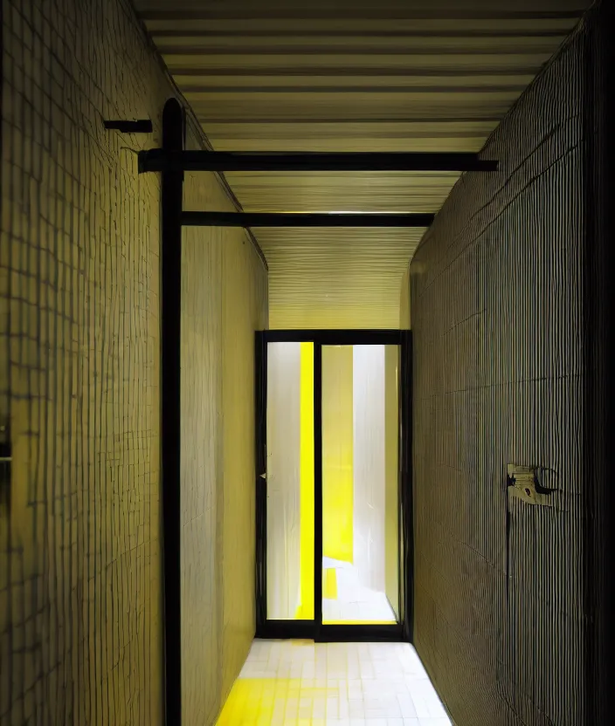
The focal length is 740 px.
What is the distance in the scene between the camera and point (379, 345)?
5457 mm

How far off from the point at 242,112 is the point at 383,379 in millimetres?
2936

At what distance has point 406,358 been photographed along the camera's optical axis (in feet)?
17.8

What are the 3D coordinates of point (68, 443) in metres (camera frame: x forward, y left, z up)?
(1.56, 0.50, -0.17)

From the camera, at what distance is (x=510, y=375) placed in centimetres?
263

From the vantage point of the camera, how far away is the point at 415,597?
519 cm

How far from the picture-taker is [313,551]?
17.9ft

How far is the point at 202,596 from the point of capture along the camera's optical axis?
10.7 ft

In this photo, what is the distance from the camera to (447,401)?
390cm

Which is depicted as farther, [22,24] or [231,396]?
[231,396]

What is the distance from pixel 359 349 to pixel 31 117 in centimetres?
421

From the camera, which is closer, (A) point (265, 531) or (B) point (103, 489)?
(B) point (103, 489)

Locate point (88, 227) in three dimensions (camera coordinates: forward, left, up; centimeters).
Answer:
(171, 50, 31)

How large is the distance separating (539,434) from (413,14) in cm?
131

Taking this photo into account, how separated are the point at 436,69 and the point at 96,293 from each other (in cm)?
146

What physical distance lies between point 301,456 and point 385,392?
79 centimetres

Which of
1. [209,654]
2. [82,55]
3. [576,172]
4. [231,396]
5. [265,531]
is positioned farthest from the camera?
[265,531]

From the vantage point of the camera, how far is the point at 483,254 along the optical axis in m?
3.07

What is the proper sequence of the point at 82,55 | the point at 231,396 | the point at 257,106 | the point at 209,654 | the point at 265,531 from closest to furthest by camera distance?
the point at 82,55 → the point at 257,106 → the point at 209,654 → the point at 231,396 → the point at 265,531

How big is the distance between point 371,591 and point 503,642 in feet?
8.95

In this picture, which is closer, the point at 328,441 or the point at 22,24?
the point at 22,24

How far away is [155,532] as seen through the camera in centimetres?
241

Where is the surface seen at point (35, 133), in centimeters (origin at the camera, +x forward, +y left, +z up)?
(138, 50, 43)
